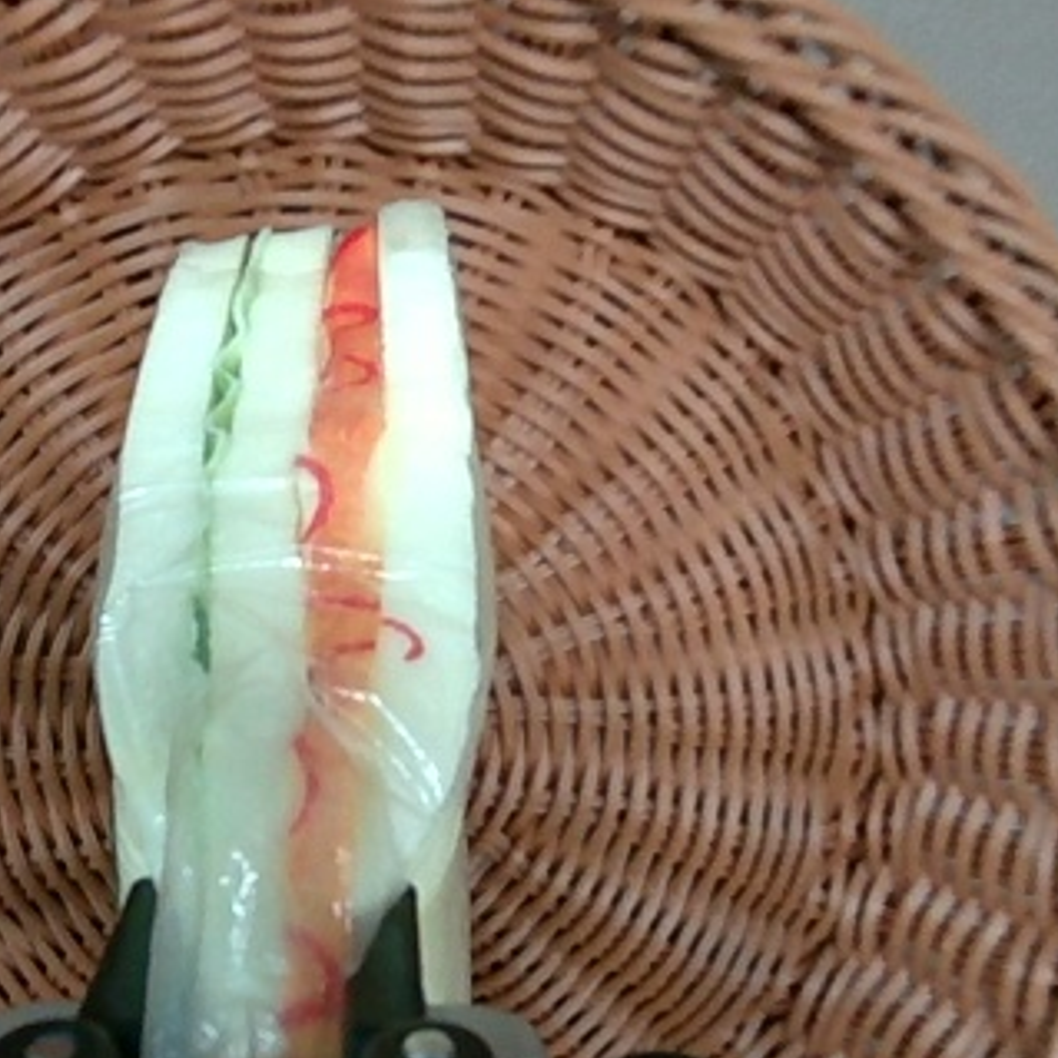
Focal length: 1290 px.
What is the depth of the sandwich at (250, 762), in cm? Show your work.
True size ≈ 4.4 cm
Edge pixels: (116, 773), (476, 744)
Size in the image = √((476 − 116)² + (773 − 744)²) = 361 px
Distance from the camera = focal length × true size ÷ size in the image = 1290 × 4.4 ÷ 361 = 15.7 cm
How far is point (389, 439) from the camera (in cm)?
16.8
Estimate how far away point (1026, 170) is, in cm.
25.9
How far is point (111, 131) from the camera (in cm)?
22.9
